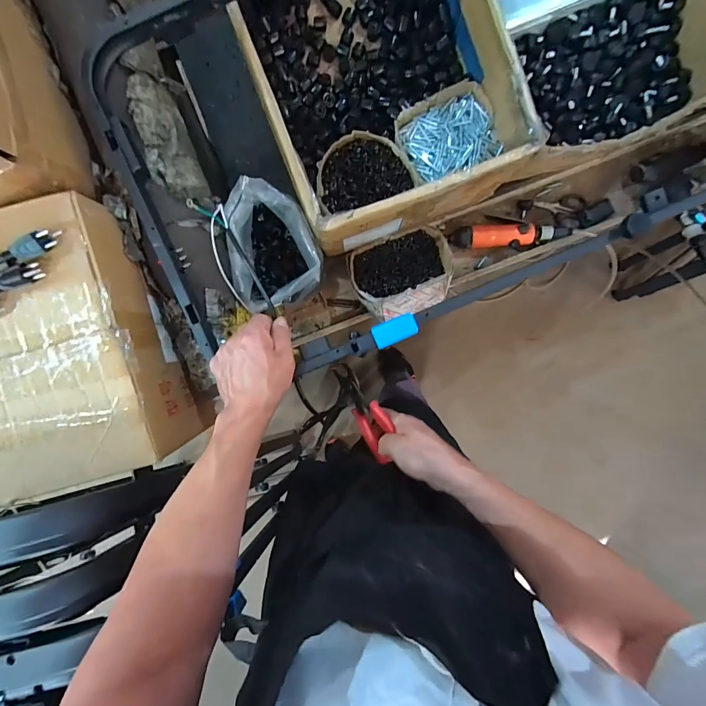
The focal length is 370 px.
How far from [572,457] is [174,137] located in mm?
1859

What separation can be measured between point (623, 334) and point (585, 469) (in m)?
0.66

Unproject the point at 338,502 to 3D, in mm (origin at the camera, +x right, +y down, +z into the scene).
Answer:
(-24, 254, 631)

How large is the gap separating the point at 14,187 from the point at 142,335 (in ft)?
0.71

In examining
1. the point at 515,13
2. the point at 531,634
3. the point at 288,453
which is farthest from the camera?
the point at 288,453

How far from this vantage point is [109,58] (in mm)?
466

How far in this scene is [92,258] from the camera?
43.9 centimetres

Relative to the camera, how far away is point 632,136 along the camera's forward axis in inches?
22.17

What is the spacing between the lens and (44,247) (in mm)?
423

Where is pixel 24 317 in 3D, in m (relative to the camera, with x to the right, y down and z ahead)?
(-0.397, -0.043, 0.449)

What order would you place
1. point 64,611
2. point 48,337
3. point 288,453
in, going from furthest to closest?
point 288,453 → point 48,337 → point 64,611

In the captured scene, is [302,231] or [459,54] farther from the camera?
[459,54]

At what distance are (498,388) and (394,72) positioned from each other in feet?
4.26

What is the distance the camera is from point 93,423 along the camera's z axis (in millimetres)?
454

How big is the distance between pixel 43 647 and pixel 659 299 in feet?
5.51

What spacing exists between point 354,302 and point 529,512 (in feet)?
1.53

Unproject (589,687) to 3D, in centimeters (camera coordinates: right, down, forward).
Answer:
(14.6, 20.6, 22.8)

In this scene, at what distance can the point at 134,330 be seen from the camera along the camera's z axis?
0.47m

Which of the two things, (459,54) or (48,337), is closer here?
(48,337)

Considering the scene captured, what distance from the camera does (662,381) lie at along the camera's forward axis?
1281 millimetres

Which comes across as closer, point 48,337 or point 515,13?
point 48,337

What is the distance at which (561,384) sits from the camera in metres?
1.54

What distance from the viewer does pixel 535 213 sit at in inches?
28.91
